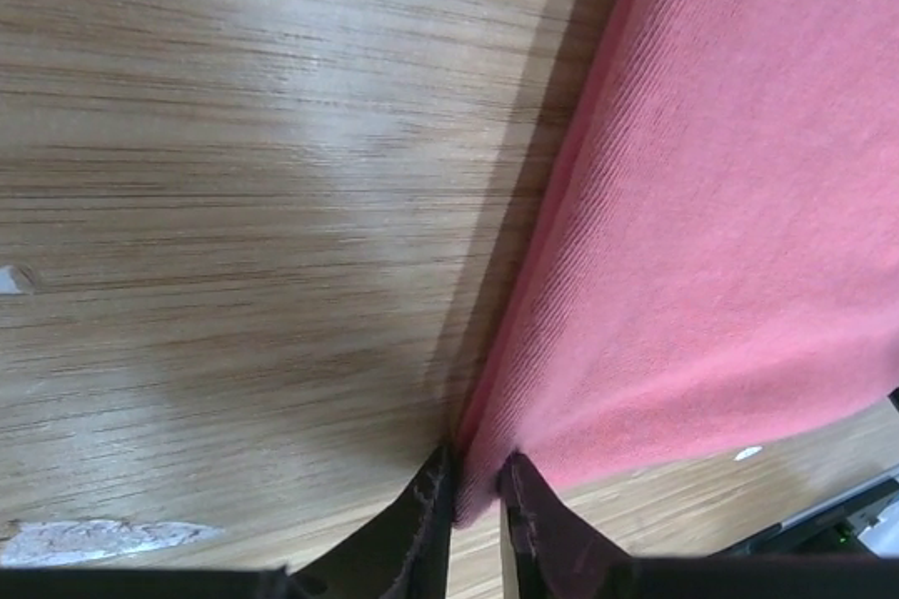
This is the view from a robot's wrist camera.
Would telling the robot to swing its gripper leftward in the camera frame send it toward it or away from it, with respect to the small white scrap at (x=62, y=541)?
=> toward it
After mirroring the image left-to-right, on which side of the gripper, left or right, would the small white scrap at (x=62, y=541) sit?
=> right
